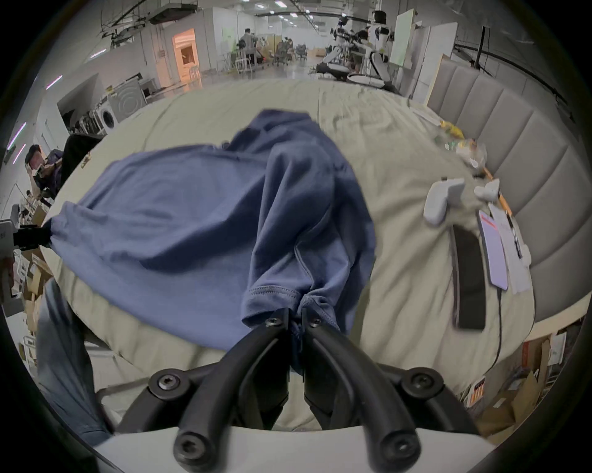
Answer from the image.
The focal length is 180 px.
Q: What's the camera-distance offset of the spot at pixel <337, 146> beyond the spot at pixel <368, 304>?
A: 0.136 meters
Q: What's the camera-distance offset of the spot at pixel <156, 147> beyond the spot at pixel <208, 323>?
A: 0.168 meters
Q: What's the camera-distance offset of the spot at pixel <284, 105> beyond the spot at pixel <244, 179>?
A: 0.175 meters
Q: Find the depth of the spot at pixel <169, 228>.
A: 0.186 meters
